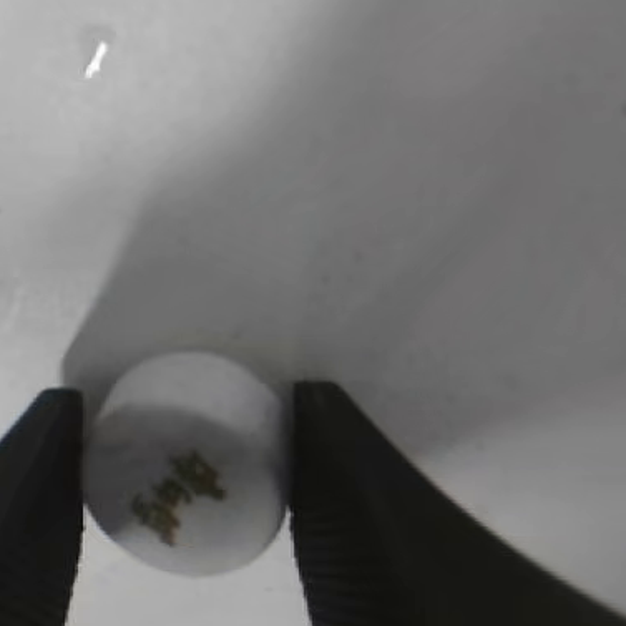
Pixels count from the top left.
The Euclidean distance from the gripper fingertips to the small white cap at (x=188, y=484) is 1.5 cm.
